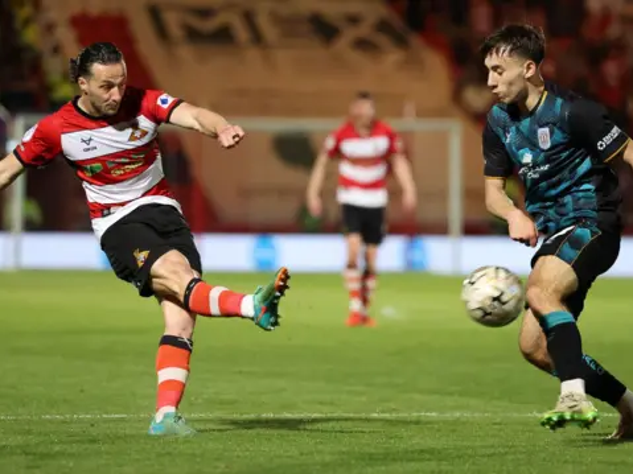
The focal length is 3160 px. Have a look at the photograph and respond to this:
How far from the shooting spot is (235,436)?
1394 centimetres

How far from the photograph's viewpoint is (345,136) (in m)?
31.1

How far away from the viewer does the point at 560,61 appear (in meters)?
61.6

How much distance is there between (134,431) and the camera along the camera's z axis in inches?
562

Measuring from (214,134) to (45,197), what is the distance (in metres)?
38.7

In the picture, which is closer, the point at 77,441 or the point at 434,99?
the point at 77,441

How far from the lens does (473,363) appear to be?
2249 centimetres

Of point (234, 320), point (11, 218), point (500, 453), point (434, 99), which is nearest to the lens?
point (500, 453)

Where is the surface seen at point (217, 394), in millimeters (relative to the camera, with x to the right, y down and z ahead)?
(-571, 906, 18176)

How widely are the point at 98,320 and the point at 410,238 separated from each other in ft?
70.4

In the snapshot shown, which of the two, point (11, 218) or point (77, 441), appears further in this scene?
point (11, 218)

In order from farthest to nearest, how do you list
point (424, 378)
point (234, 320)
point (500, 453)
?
point (234, 320) > point (424, 378) > point (500, 453)

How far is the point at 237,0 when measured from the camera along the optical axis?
61.1 meters

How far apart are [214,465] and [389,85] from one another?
4850 cm

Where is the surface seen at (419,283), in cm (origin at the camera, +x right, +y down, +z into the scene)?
(146, 66, 4480)

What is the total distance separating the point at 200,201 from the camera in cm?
5417

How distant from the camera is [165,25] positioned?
197 feet

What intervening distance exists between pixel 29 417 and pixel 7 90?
132 ft

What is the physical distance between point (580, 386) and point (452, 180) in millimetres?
39306

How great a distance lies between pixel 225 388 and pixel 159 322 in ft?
35.8

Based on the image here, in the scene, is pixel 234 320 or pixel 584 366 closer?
pixel 584 366

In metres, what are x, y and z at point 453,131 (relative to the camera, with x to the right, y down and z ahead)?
(2.25, -1.73, 51.61)

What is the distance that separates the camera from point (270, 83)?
59695mm
